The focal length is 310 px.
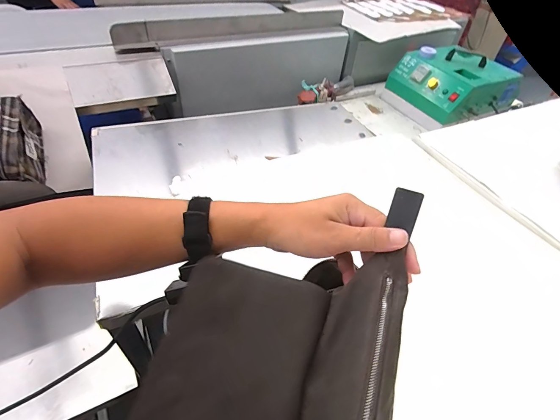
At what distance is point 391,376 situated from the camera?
0.24 metres

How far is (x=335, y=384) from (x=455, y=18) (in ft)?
5.73

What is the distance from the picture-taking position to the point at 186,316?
273 millimetres

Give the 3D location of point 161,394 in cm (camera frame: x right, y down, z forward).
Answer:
(-9.3, 14.6, 24.6)

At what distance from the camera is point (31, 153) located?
693 millimetres

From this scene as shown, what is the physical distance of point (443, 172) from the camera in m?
0.71

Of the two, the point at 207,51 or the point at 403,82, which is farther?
the point at 403,82

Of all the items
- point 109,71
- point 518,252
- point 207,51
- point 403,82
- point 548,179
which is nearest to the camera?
point 518,252

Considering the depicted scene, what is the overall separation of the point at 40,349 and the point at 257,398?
0.65m

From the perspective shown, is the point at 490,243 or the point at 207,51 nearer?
the point at 490,243

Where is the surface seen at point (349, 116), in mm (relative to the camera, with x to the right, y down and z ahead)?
(202, -272, 904)

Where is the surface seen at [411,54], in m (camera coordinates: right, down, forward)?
(0.481, -0.571, 1.145)

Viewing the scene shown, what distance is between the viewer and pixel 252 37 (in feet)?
3.36

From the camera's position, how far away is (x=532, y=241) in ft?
1.97

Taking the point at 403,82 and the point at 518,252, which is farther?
the point at 403,82

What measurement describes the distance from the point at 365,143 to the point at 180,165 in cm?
43.1

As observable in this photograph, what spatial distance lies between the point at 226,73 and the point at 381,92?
639mm

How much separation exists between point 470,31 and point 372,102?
133.7cm

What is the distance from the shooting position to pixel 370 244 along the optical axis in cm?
27.9

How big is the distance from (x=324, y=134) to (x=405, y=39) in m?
0.69

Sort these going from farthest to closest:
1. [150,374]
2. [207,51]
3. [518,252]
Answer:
[207,51] → [518,252] → [150,374]

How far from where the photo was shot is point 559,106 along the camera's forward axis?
40.06 inches

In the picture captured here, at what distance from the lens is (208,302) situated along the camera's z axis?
27.3 centimetres
